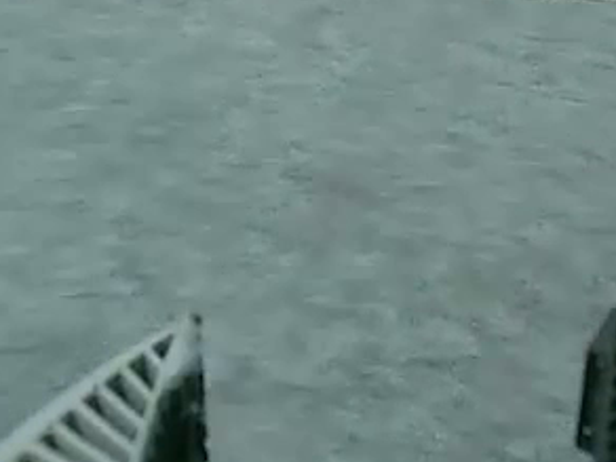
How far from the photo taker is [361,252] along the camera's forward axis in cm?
34.1

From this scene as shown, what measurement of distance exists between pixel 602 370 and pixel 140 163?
28.7 centimetres

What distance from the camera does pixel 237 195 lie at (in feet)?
1.19

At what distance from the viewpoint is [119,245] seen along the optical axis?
344 mm

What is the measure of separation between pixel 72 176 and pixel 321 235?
10.2 cm

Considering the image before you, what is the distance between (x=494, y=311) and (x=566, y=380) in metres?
0.03

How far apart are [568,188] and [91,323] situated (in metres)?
0.18

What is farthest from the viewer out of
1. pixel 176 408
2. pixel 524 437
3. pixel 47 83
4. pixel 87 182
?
pixel 47 83

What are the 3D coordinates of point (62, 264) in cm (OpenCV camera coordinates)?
(-8.7, 1.2, 33.8)

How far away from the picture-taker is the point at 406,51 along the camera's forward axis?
43.4 cm

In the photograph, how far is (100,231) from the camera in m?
0.35

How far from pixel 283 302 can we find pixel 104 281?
0.207ft

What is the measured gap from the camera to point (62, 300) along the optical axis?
32.5cm

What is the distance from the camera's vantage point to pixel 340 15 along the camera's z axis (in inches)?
18.00

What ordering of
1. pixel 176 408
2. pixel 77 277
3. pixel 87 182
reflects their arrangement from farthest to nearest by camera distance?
pixel 87 182, pixel 77 277, pixel 176 408

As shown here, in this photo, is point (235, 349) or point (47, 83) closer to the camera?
point (235, 349)

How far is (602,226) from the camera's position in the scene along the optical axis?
35.0 cm

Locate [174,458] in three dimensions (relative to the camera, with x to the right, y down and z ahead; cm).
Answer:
(-1.5, 2.5, 10.8)

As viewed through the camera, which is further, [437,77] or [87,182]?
[437,77]

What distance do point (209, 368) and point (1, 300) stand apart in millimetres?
79

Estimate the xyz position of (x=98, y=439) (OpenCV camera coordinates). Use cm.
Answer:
(-2.2, 2.2, 10.2)

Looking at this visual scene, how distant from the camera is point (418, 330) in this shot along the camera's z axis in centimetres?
31.5
